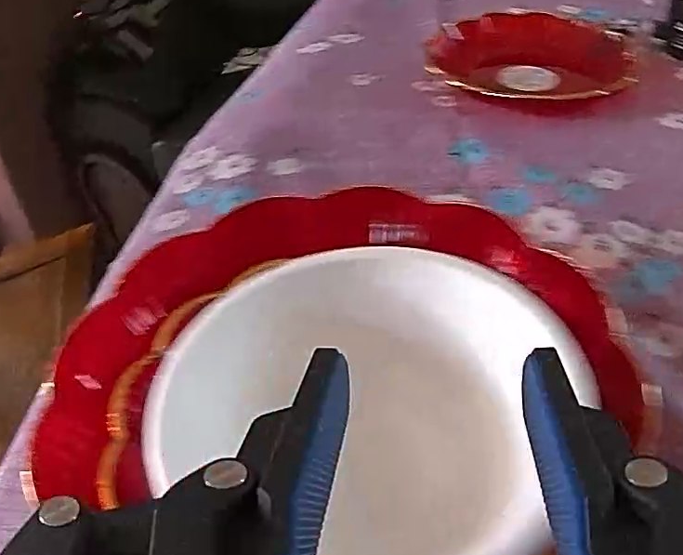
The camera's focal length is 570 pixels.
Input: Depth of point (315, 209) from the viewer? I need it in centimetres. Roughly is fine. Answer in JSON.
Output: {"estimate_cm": 25}
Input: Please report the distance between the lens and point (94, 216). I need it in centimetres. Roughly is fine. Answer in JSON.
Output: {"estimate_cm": 139}
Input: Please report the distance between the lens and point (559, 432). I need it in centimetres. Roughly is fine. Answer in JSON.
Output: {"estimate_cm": 9}
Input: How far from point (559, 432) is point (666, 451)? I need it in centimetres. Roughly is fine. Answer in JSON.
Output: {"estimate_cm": 13}
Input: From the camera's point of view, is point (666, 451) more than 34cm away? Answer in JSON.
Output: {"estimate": false}
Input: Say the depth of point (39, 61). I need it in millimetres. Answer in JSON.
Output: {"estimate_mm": 1098}
